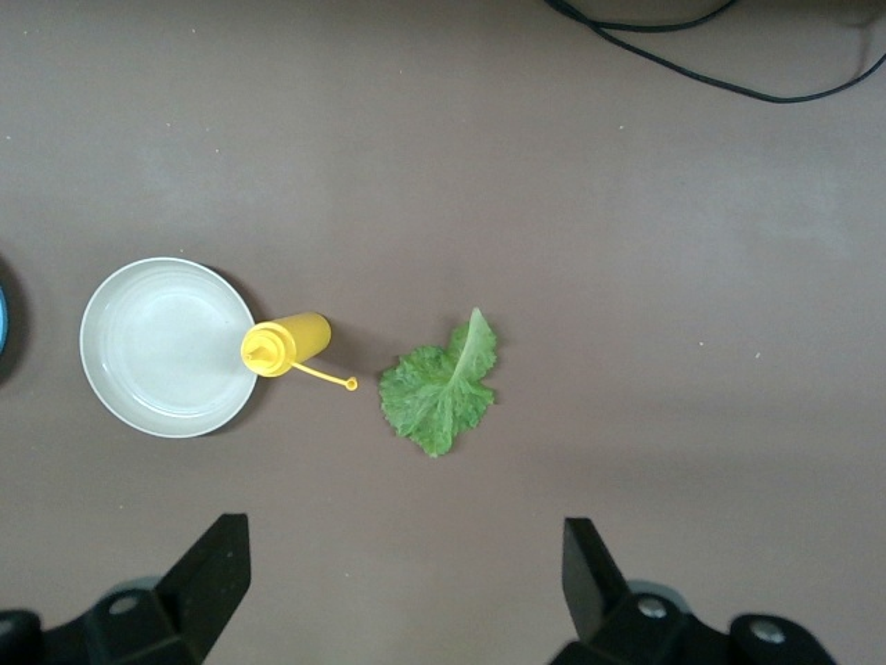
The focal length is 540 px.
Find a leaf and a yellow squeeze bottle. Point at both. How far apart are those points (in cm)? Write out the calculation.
Leaf: pixel (435, 398), depth ≈ 58.9 cm
Yellow squeeze bottle: pixel (274, 347), depth ≈ 44.6 cm
Difference in the image plane ≈ 14.4 cm
Depth difference = 58.9 - 44.6 = 14.3 cm
Distance = √(difference in the image plane² + depth difference²) = √(14.4² + 14.3²) = 20.3 cm
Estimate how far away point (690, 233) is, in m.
0.58
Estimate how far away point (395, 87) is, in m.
0.56
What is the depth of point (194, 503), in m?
0.63
